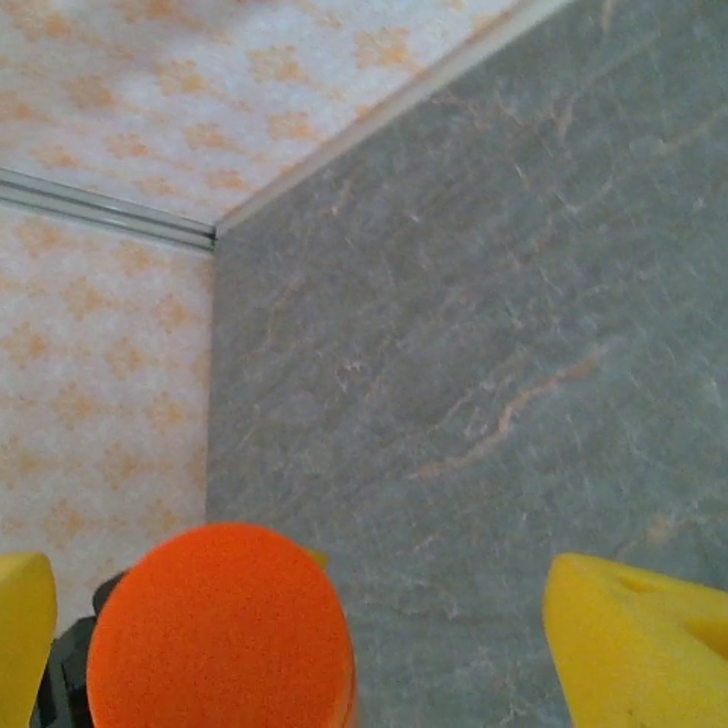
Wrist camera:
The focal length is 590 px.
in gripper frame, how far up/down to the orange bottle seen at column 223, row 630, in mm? 26mm down
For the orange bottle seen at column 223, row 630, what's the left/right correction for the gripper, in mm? 15mm to the left
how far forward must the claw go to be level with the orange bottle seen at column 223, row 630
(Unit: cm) Around 1.3cm
